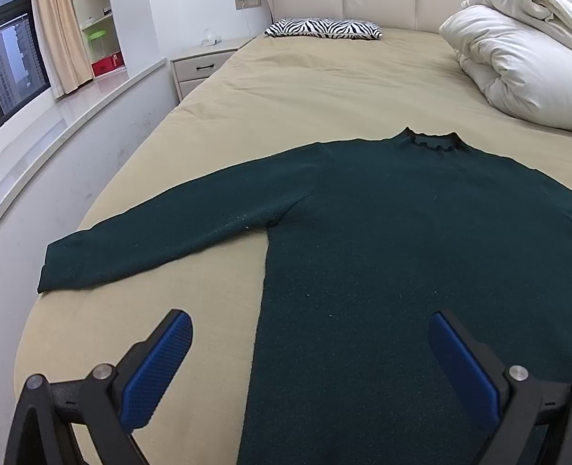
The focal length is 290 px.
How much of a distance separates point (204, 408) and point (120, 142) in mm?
1507

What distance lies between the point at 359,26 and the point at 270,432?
59.35 inches

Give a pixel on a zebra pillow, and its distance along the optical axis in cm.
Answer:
(323,28), 112.3 cm

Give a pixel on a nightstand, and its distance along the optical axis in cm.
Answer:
(201, 67), 150.3 cm

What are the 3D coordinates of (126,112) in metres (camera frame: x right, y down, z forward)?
(-0.878, -0.639, 1.280)

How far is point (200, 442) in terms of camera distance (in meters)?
0.175

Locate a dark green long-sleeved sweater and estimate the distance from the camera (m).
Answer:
[402,240], 0.279 m

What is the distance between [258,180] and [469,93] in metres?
0.662

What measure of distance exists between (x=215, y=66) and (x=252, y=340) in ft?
5.626

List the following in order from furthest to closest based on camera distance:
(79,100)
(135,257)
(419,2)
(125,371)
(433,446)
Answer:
(79,100), (419,2), (135,257), (433,446), (125,371)

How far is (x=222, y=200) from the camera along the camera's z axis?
0.346m

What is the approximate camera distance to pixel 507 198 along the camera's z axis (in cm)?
30.6

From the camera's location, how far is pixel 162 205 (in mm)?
357

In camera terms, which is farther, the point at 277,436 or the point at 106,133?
the point at 106,133

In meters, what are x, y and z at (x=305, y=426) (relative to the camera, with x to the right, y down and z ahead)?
(0.011, 0.144, 0.176)

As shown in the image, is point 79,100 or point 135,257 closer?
point 135,257

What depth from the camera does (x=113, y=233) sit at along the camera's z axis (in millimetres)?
331

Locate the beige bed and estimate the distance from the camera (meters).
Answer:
(309, 91), 0.594 meters

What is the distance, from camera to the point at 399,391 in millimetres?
185

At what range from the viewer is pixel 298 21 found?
3.821 ft

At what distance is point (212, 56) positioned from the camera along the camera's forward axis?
1.444 metres

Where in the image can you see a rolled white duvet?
[543,67]
